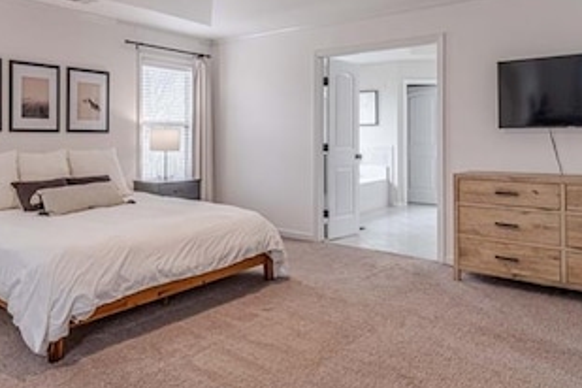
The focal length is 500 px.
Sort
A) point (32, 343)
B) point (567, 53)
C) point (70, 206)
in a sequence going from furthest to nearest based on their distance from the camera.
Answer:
1. point (567, 53)
2. point (70, 206)
3. point (32, 343)

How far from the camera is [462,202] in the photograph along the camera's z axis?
4408 mm

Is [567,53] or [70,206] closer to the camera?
[70,206]

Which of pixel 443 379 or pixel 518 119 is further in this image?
pixel 518 119

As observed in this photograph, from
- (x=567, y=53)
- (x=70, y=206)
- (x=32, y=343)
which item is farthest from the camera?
(x=567, y=53)

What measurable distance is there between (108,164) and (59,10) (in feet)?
5.34

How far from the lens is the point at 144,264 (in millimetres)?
2972

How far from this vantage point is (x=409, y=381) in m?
2.66

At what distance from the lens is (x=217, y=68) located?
6457 mm

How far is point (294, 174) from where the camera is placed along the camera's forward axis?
5968 mm

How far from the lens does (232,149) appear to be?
21.1 feet

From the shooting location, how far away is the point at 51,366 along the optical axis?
2.51 metres

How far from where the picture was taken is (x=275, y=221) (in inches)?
242

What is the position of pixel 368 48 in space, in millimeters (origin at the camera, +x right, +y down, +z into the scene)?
(768, -1564, 5414)

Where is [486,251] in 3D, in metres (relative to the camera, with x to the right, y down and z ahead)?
(1.49, 0.43, 4.34)

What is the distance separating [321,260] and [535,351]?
2.15 metres

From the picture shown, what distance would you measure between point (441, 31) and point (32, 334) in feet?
14.3

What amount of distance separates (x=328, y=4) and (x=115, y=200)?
9.09 ft

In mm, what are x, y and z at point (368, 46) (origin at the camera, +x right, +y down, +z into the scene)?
(764, -1576, 5384)

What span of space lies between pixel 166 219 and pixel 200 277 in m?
0.47

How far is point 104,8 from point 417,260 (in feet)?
12.9

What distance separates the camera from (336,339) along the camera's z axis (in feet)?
10.2

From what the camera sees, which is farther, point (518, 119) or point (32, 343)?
point (518, 119)
